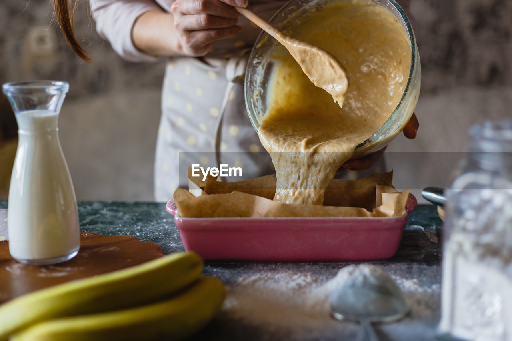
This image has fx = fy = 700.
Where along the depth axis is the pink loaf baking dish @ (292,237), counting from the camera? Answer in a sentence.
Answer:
From where the picture was taken, the pink loaf baking dish @ (292,237) is about 752 millimetres away.
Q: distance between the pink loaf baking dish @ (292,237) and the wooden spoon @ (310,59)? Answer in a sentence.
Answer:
A string stretched from the pink loaf baking dish @ (292,237) to the wooden spoon @ (310,59) would measure 221 millimetres.
